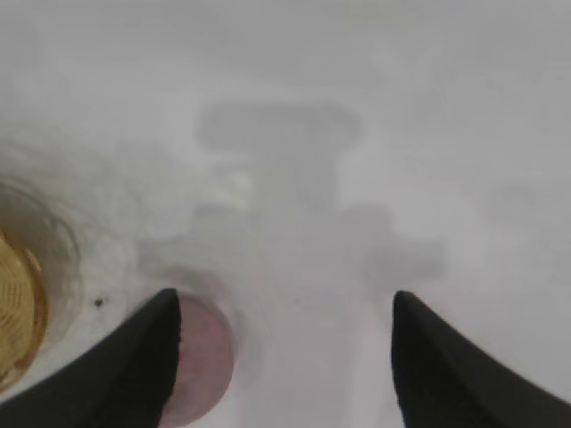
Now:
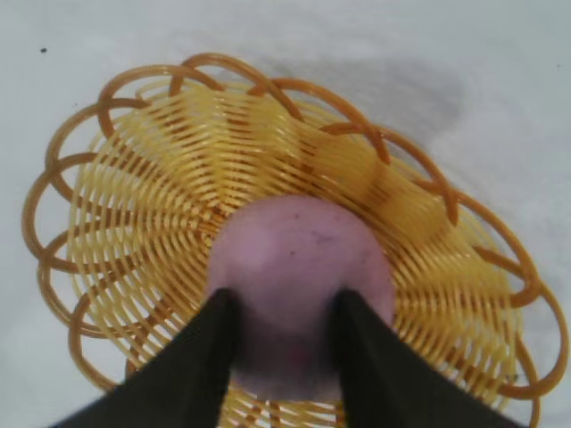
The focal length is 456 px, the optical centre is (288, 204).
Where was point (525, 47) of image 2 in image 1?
[63, 85]
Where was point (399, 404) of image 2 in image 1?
on the gripper
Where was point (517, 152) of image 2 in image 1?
[81, 156]
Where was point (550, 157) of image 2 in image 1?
[103, 153]
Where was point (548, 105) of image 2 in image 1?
[90, 120]
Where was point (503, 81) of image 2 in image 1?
[56, 111]
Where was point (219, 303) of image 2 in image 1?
on the gripper
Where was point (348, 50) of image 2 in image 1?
out of view
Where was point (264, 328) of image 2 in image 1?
out of view
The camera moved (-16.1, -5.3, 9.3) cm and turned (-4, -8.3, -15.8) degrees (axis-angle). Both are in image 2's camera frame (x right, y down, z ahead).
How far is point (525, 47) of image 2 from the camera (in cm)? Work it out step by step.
Match in image 1: (63, 85)
Lens distortion: small
With the camera's turn undone = (63, 85) rotated by (4, 8.3, 15.8) degrees = (178, 11)
Parallax in x = 178 - 525 = -347 px
Pixels from centre = 178 - 288 = -110 px
Depth = (focal length · move right - pixels from centre · move ahead) / parallax = (456 · (-16.1) - (-110) · 9.3) / (-347) = (-7341.6 - (-1023)) / (-347) = -6318.6 / (-347) = 18.2 cm
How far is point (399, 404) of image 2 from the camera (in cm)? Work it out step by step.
Match in image 1: it moves with the camera, so can't triangulate
Depth ≈ 7.2 cm
